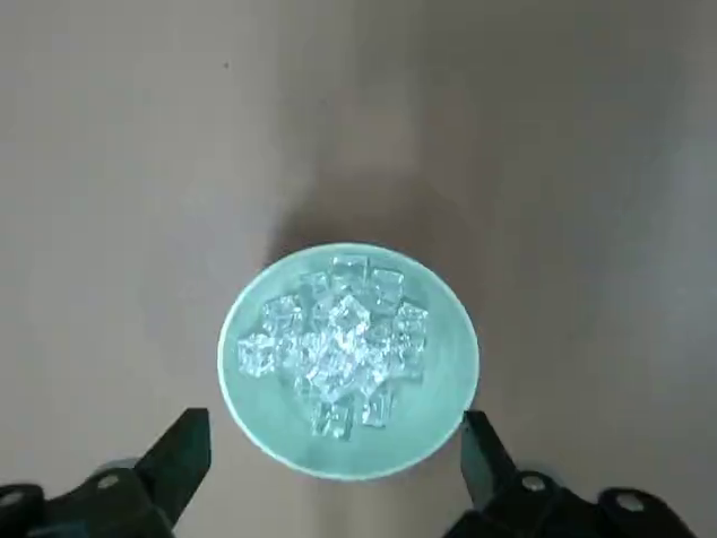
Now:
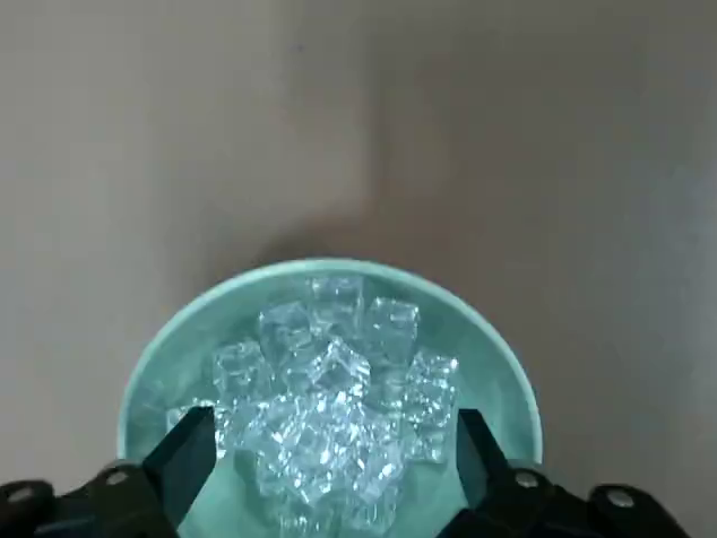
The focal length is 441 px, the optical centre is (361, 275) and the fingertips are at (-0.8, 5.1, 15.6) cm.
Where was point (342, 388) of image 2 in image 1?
[351, 326]
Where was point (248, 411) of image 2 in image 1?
[291, 346]
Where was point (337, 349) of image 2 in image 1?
[350, 305]
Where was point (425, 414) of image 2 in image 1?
[406, 347]
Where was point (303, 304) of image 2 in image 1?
[327, 273]
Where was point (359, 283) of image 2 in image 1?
[364, 259]
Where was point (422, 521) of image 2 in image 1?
[407, 420]
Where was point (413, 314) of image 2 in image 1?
[399, 280]
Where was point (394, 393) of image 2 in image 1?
[385, 333]
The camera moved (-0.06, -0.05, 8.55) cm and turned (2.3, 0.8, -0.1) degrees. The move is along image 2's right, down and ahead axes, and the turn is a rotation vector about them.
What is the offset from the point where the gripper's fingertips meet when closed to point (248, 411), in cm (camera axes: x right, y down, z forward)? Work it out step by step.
Match in image 1: (291, 346)
Lens distortion: small
Corrected for the turn = (291, 346) rotated by (-2.3, -0.8, 0.1) degrees = (284, 364)
Shift in y = 364 − 411 = -47 px
Pixels from centre = 364 − 275 = 89 px
Depth = (focal length × move down − pixels from centre × move ahead) ÷ shift = (441 × (-0.05) − 89 × 8.55) ÷ (-47) = (-22.05 − 760.95) ÷ (-47) = -783 ÷ (-47) = 16.7 cm
Right of the camera = (x − centre x) × depth ÷ focal length = (248 − 361) × 16.7 ÷ 441 = -4.3 cm
Down from the camera = (y − centre y) × depth ÷ focal length = (411 − 275) × 16.7 ÷ 441 = 5.2 cm
Offset = (right, down, depth) − fingertips = (-4.3, 5.2, 16.7) − (-0.8, 5.1, 15.6) = (-3.5, 0.1, 1.1) cm
Between the fingers? maybe
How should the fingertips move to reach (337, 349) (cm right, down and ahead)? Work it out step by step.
Match in image 1: (350, 305)
Lens distortion: small
Corrected for the turn = (350, 305) rotated by (-2.3, -0.8, 0.1) degrees = (344, 323)
Shift in y = 323 − 349 = -26 px
Pixels from centre = 323 − 275 = 48 px
Depth = (focal length × move down − pixels from centre × move ahead) ÷ shift = (441 × (-0.05) − 48 × 8.55) ÷ (-26) = (-22.05 − 410.4) ÷ (-26) = -432.45 ÷ (-26) = 16.6 cm
Right of the camera = (x − centre x) × depth ÷ focal length = (337 − 361) × 16.6 ÷ 441 = -0.9 cm
Down from the camera = (y − centre y) × depth ÷ focal length = (349 − 275) × 16.6 ÷ 441 = 2.8 cm
Offset = (right, down, depth) − fingertips = (-0.9, 2.8, 16.6) − (-0.8, 5.1, 15.6) = (-0.1, -2.3, 1.0) cm
Between the fingers? no
